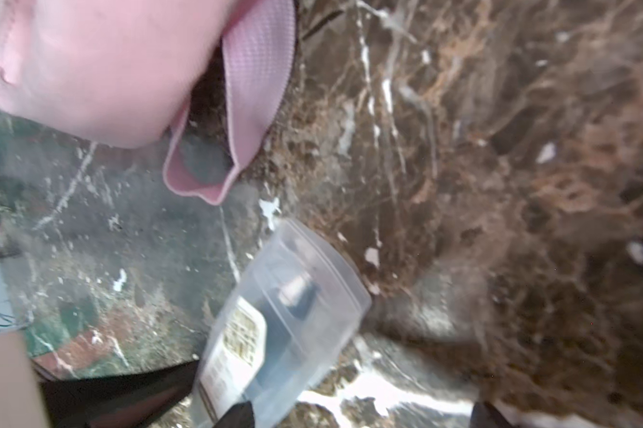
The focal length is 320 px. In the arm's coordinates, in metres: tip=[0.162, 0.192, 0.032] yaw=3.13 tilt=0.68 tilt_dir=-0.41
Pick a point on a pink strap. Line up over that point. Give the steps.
Pink strap: pixel (258, 40)
Where the gripper would land: (394, 378)
Offset right in the image ≈ -0.038 m
Offset up in the image ≈ 0.102 m
Image right, in the arm's axes = (cos(yaw), sin(yaw)) = (cos(3.13), sin(3.13)) = (-1.000, 0.012)
Image up, in the arm's axes = (-sin(yaw), cos(yaw)) = (-0.012, -1.000)
Move = offset right · image right + offset up · image up = -0.038 · (-1.000, 0.012) + 0.102 · (-0.012, -1.000) = (0.037, -0.102) m
Goal = tip + move = (0.162, 0.192) + (0.037, -0.102) = (0.199, 0.090) m
Length of the move = √(0.037² + (-0.102)²) = 0.109 m
Lined up already (within 0.02 m)? 0.109 ≥ 0.02, so no
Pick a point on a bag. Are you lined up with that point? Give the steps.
Bag: pixel (103, 16)
Where the gripper would land: (394, 378)
Offset right in the image ≈ -0.050 m
Offset up in the image ≈ 0.099 m
Image right, in the arm's axes = (cos(yaw), sin(yaw)) = (cos(3.13), sin(3.13)) = (-1.000, 0.012)
Image up, in the arm's axes = (-sin(yaw), cos(yaw)) = (-0.012, -1.000)
Move = offset right · image right + offset up · image up = -0.050 · (-1.000, 0.012) + 0.099 · (-0.012, -1.000) = (0.049, -0.100) m
Goal = tip + move = (0.162, 0.192) + (0.049, -0.100) = (0.211, 0.092) m
Length of the move = √(0.049² + (-0.100)²) = 0.111 m
Lined up (within 0.02 m)? 0.111 ≥ 0.02, so no
